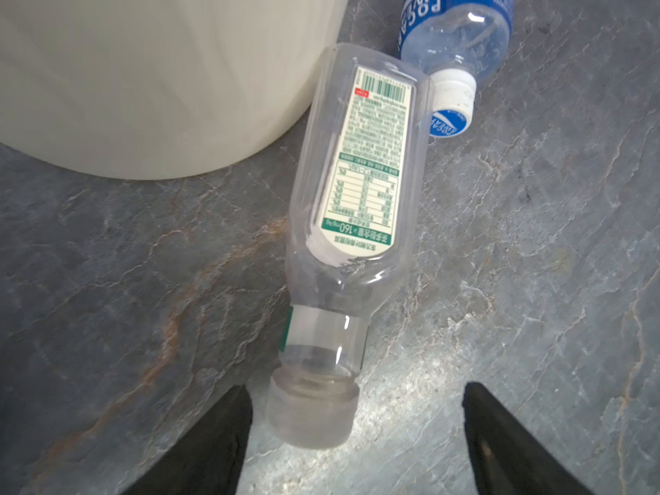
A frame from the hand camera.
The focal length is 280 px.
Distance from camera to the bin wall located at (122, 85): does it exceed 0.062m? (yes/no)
yes
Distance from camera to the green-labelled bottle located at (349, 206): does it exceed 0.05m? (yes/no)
yes
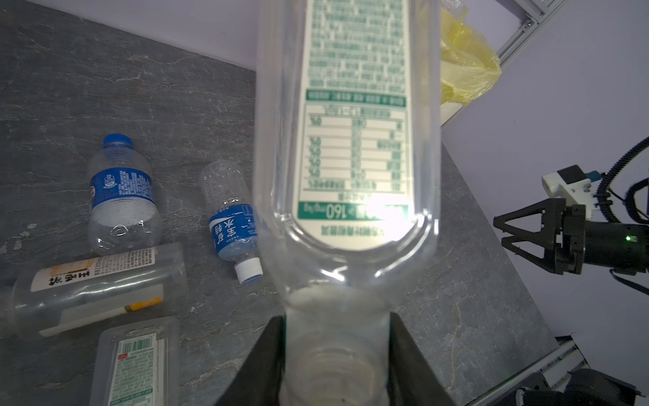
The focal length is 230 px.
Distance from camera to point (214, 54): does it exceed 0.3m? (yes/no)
yes
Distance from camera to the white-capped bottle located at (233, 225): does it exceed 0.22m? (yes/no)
yes
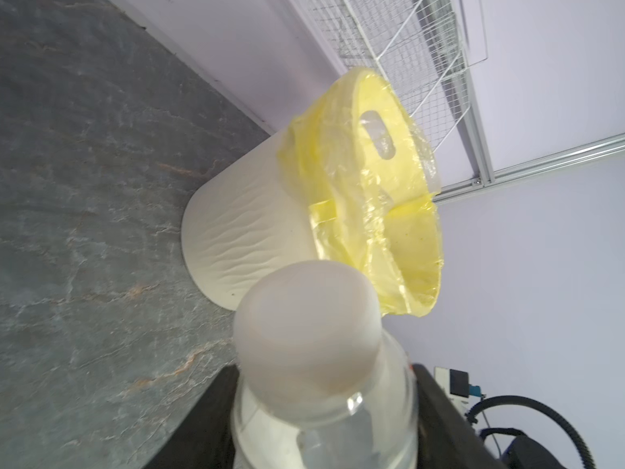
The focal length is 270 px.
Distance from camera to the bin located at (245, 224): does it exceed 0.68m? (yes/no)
no
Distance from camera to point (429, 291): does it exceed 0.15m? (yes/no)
yes
